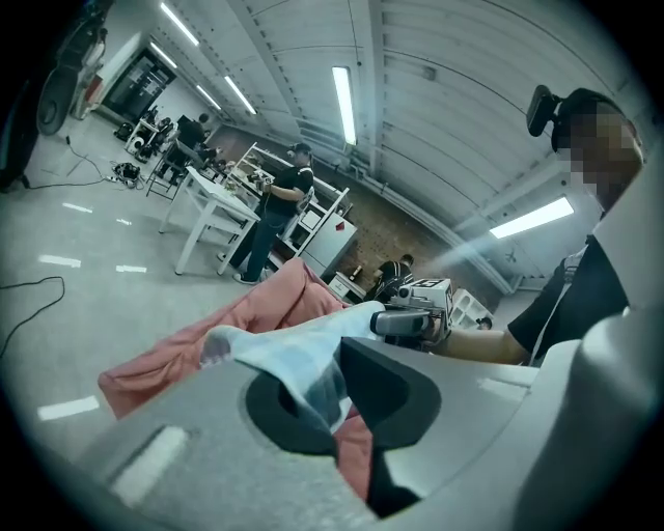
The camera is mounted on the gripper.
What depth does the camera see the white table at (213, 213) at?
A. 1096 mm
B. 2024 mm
A
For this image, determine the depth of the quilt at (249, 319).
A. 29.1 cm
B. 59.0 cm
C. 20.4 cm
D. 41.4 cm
D
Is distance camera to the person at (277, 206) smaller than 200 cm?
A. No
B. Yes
B
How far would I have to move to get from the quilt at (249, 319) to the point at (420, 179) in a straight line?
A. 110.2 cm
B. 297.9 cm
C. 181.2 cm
B
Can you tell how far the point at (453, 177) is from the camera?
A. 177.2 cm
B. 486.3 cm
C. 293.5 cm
A
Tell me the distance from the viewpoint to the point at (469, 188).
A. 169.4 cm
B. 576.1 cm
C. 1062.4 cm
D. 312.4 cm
A
